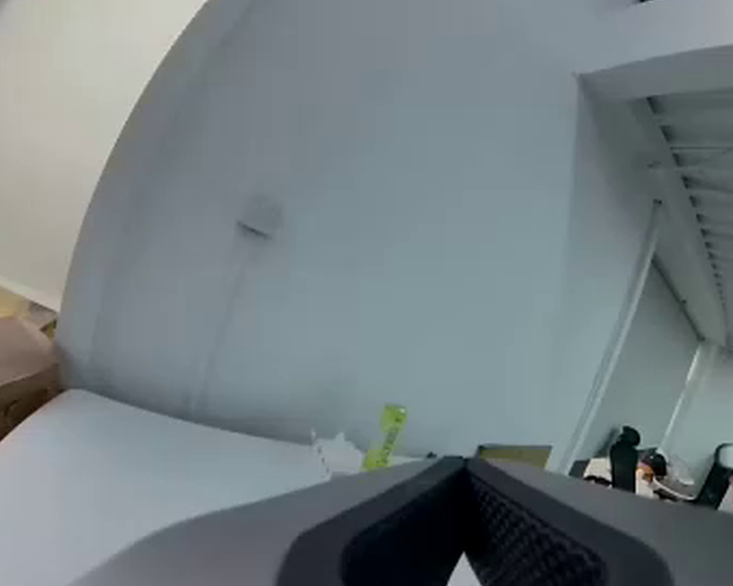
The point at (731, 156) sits 107.8 cm from the camera.
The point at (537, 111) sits 105.6 cm from the camera.
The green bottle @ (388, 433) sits 75.9 cm from the camera.
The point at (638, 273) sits 164.4 cm from the camera.
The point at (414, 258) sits 97.0 cm from the camera.
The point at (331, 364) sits 92.5 cm from the camera.
